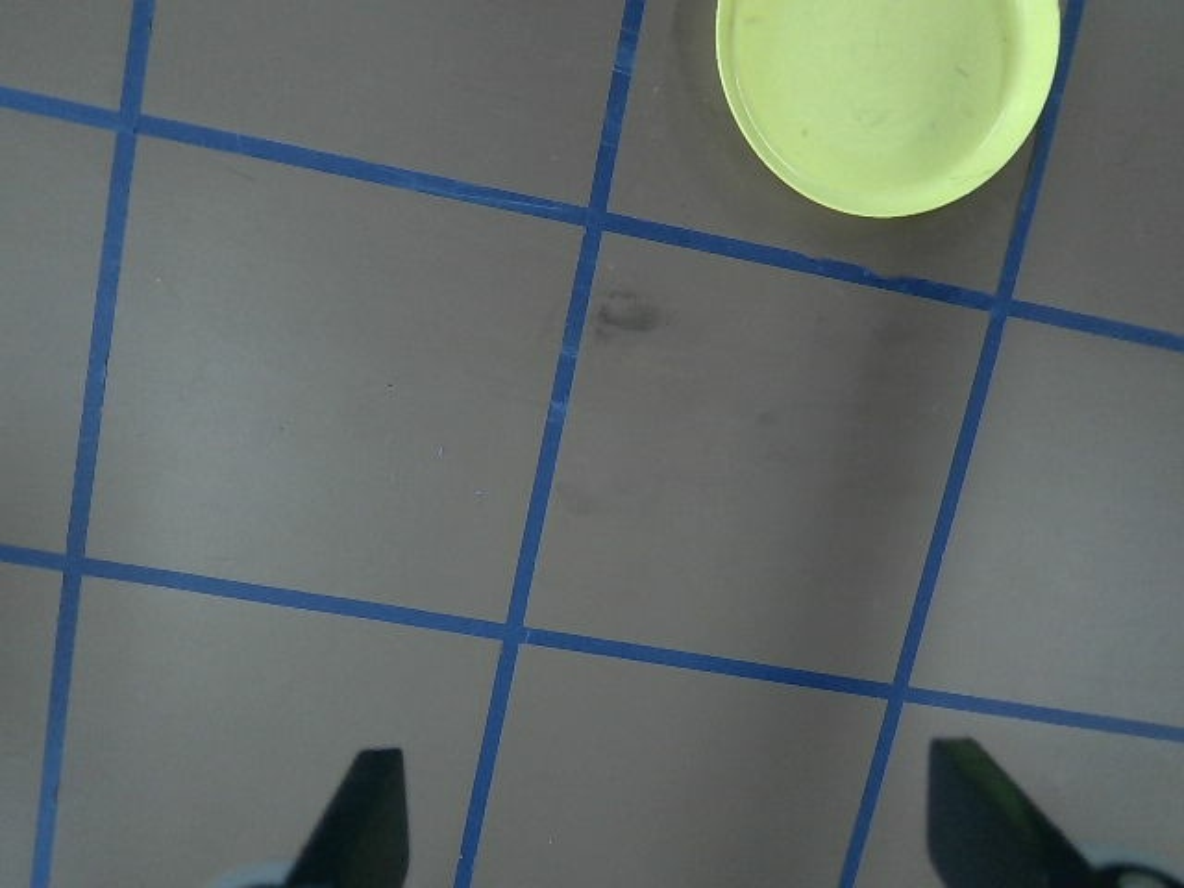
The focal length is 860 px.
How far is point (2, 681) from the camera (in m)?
0.477
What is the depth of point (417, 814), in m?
0.511
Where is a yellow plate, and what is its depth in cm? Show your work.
Location: (885, 106)
Edges: (731, 108), (1040, 108)
Apparent span = 1040 - 731 = 309 px
Actual span: about 16.7 cm
Distance = focal length * actual span / apparent span = 860 * 16.7 / 309 = 46.5 cm
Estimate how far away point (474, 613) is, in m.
0.493
